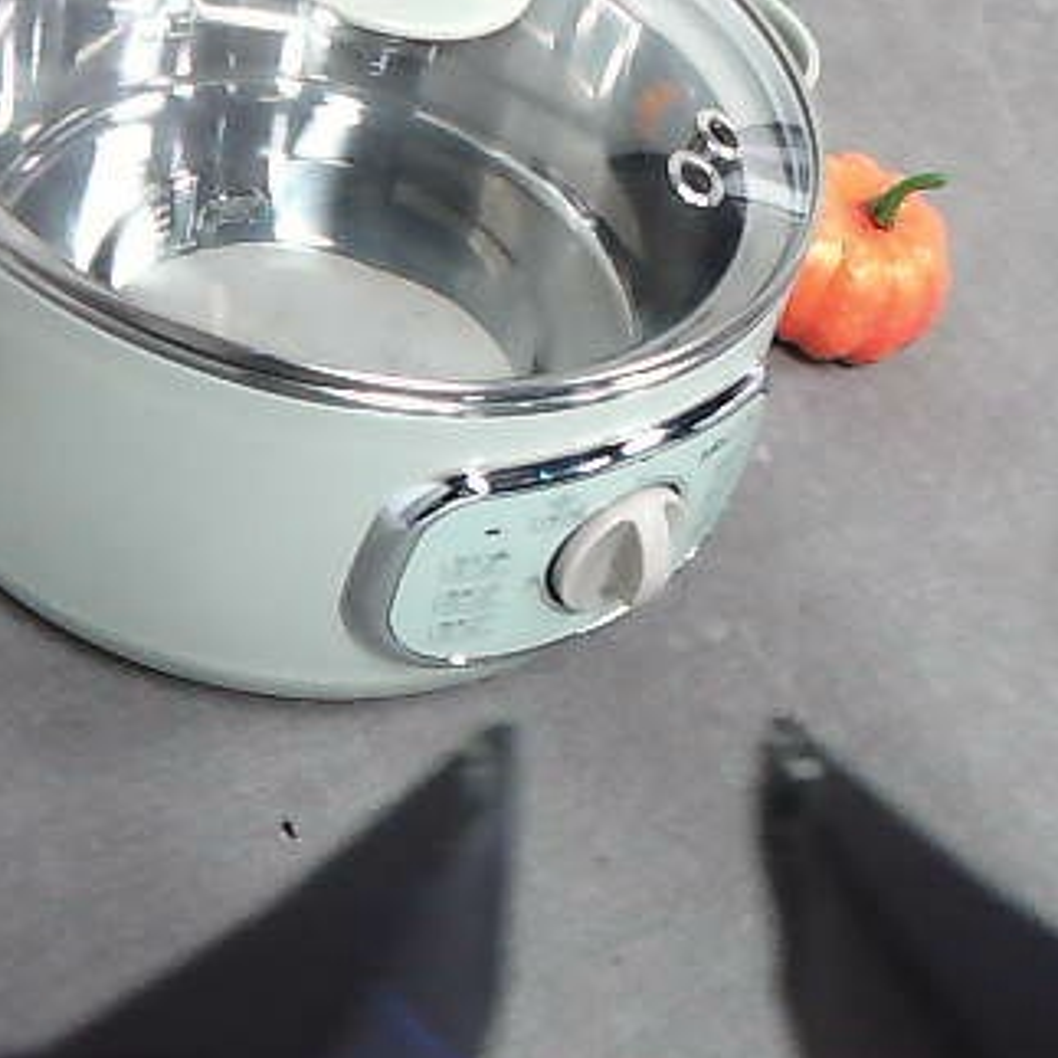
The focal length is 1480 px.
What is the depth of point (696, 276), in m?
0.41
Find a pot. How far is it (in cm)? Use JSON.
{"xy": [329, 191], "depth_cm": 49.5}
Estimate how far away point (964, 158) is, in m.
0.68
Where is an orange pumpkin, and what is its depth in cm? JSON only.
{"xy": [872, 280], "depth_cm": 53.2}
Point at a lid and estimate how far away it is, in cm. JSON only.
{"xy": [204, 90], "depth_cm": 45.4}
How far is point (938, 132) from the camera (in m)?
0.69
